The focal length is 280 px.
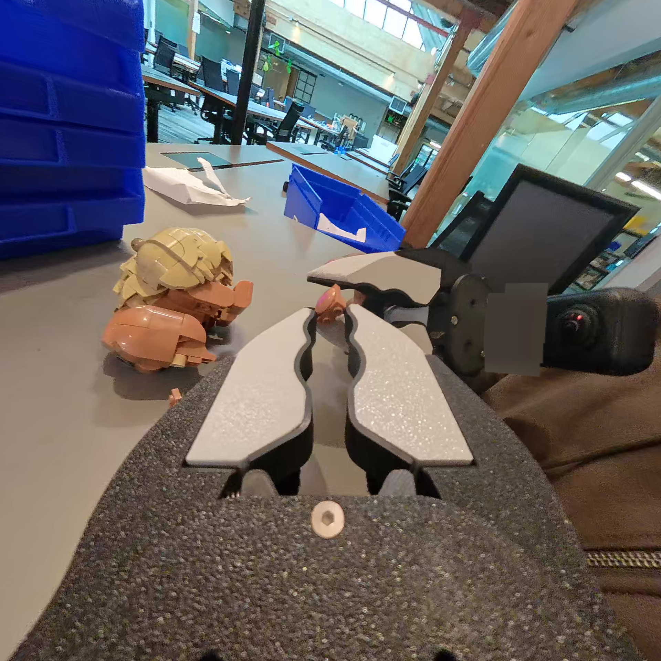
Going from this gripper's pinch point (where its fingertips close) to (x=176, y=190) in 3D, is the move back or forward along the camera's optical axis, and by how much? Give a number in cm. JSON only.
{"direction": "forward", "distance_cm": 23.5}

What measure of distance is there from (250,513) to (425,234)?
1.724 meters

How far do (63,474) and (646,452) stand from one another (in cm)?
30.3

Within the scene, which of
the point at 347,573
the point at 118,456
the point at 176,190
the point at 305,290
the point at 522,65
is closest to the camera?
the point at 347,573

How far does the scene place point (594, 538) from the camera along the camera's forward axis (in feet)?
0.460

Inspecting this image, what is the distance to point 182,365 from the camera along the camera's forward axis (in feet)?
0.554

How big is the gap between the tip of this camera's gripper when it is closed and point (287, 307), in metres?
0.167

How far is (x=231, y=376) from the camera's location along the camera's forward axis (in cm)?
8.7

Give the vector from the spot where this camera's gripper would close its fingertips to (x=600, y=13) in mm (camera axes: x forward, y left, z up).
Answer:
(2936, -3000, 3505)

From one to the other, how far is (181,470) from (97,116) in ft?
0.862

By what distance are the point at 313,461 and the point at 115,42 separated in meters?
0.311

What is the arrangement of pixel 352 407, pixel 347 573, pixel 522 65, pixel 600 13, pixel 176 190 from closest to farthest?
pixel 347 573
pixel 352 407
pixel 176 190
pixel 522 65
pixel 600 13

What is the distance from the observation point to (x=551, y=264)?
655 millimetres

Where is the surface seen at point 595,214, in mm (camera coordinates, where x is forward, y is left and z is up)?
(585, -558, 244)

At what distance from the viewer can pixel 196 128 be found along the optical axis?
13.886ft

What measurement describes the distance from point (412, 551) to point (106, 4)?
1.012 ft

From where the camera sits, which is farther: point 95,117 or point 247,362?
point 95,117

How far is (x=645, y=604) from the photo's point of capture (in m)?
0.116

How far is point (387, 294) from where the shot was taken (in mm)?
182

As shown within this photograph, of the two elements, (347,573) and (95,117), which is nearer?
(347,573)

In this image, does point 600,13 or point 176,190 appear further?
point 600,13

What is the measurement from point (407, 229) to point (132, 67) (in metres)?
1.528

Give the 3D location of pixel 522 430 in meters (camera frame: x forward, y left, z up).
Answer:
(0.212, -0.147, -0.077)

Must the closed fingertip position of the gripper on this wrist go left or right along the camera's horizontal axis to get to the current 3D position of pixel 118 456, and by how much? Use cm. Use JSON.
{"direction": "left", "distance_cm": 10.9}

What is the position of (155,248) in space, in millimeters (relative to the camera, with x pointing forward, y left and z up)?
(169, 107, 50)

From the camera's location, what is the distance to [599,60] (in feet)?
9.125

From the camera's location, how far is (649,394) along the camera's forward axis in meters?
0.176
